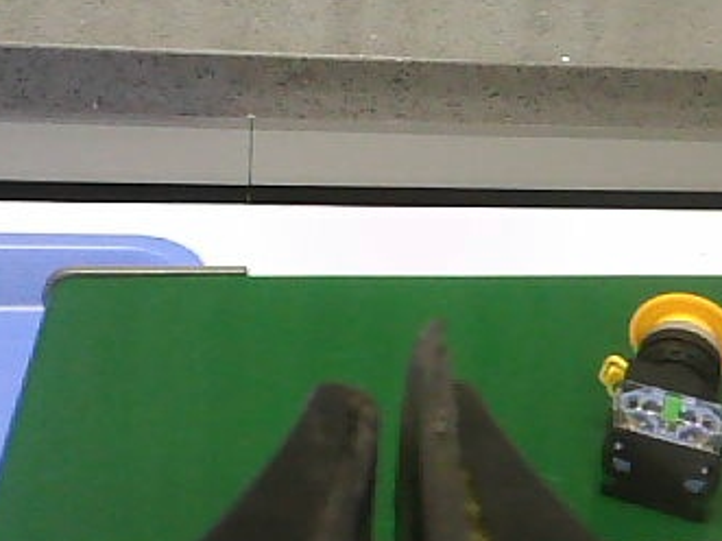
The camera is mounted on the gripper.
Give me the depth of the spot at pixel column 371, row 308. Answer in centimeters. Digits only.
42.6
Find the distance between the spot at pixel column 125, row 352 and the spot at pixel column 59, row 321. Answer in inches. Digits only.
1.2
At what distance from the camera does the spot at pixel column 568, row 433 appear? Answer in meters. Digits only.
0.370
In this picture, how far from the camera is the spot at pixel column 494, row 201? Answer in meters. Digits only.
0.640
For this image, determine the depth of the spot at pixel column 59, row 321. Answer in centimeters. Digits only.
40.7
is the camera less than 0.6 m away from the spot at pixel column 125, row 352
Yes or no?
yes
